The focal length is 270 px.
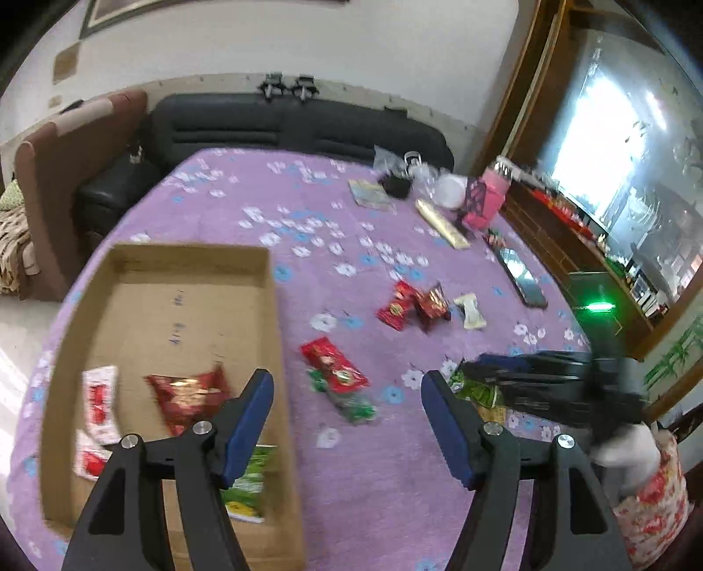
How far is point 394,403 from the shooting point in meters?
0.24

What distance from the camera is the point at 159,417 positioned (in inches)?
6.36

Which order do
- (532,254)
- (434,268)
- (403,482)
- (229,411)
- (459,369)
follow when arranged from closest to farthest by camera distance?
(229,411)
(403,482)
(459,369)
(434,268)
(532,254)

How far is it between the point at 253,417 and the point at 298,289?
225 mm

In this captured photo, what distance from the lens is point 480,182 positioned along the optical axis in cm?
48.7

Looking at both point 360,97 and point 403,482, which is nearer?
point 403,482

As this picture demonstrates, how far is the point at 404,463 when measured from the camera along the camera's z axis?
7.72 inches

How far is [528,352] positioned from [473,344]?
110mm

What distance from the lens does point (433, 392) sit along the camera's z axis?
3.74 inches

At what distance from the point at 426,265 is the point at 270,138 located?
1.23 metres

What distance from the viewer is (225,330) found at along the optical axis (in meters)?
0.24

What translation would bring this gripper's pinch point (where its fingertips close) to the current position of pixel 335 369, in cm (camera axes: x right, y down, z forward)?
(-1.0, 2.1, 9.1)

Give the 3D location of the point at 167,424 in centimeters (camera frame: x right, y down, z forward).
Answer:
(-13.2, 8.9, 15.0)

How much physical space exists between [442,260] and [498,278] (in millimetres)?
124

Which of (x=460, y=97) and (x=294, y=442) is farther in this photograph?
(x=460, y=97)

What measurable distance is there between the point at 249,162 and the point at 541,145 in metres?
1.57

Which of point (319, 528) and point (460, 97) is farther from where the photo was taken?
point (460, 97)

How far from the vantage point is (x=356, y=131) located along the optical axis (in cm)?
126.0

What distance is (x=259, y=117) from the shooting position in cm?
110.3

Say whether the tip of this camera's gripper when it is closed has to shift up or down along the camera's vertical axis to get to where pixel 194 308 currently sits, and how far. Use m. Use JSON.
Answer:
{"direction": "up", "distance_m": 0.029}

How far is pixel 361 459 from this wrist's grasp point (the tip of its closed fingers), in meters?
0.11

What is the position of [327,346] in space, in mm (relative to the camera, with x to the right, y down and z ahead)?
(-19, 39, 243)

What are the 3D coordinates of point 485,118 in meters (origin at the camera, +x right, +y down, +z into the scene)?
(0.993, -1.327, 1.419)

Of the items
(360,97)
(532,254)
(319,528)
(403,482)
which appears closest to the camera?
(319,528)

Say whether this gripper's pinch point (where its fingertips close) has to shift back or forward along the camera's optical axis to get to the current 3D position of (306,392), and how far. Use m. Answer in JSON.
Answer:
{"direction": "forward", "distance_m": 0.093}

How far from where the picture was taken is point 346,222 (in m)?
0.43

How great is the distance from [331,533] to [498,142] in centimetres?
194.0
